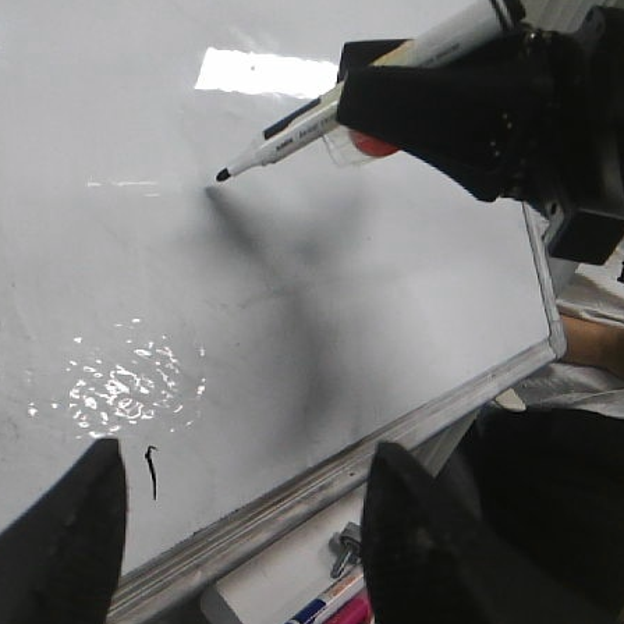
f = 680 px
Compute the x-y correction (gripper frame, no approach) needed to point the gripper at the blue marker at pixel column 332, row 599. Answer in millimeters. You'd move 61 mm right and 300 mm down.
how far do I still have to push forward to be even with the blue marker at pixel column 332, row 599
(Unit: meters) I'd say 0.281 m.
